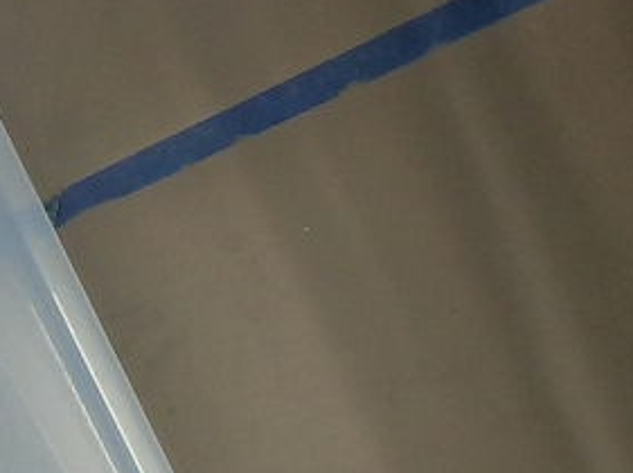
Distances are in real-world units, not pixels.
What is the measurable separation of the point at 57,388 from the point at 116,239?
0.052 m

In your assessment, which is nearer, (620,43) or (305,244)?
(620,43)

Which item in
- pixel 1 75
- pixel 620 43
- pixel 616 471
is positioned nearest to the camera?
pixel 620 43

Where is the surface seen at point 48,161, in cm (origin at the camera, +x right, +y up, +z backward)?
(-8.0, 2.2, -31.7)

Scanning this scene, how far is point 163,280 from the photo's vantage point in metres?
0.317

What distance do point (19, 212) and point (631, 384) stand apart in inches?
7.39

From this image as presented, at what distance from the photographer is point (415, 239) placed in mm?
292

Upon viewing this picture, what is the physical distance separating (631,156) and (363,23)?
3.09 inches

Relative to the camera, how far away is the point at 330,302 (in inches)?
11.97

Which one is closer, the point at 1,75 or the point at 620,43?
the point at 620,43

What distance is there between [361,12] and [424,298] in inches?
3.16

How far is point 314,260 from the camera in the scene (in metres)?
0.302

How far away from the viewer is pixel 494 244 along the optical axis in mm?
286

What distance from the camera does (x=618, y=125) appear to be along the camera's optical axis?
10.63 inches

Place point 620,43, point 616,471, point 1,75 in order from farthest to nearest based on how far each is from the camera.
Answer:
point 1,75 → point 616,471 → point 620,43

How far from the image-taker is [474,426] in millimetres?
301

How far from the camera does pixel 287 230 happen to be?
302mm

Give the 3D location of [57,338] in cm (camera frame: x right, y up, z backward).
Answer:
(-8.1, -3.2, -32.5)

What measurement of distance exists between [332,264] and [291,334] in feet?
0.085

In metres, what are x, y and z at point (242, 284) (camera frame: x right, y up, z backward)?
(-0.022, -0.015, -0.310)

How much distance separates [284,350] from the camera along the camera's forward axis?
1.023ft

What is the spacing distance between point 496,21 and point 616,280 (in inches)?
2.98
